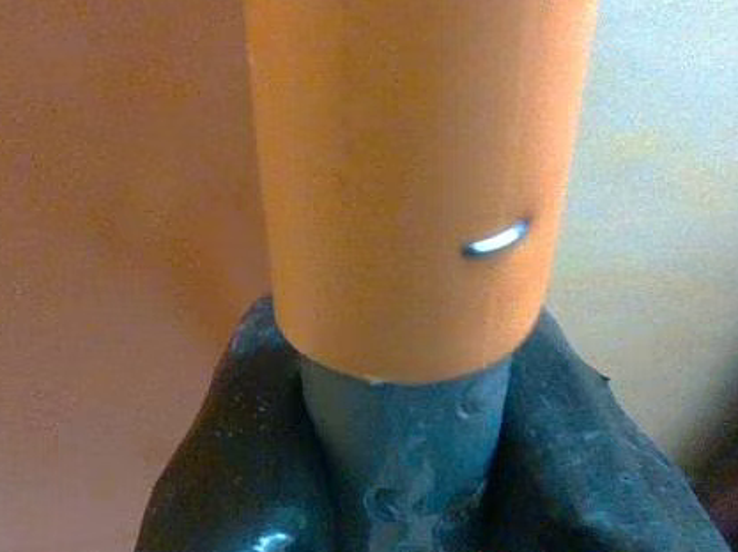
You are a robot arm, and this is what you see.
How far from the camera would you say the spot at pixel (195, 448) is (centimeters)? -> 6.6 centimetres
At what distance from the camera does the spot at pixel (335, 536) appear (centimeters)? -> 7.7 centimetres
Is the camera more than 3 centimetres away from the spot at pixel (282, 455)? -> yes
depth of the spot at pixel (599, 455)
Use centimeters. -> 6.4 centimetres
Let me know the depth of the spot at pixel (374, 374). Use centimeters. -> 6.0 centimetres
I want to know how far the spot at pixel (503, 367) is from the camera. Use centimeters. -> 6.5 centimetres
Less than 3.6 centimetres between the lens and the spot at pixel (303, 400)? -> no
